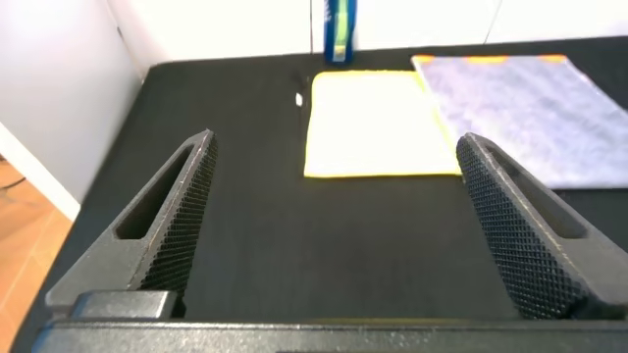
yellow towel in frame ... Yes
camera-to-spot at 24,240 distance ... 1089 mm
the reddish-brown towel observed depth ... Reddish-brown towel not found
the spot at 361,294 depth ... 345 mm
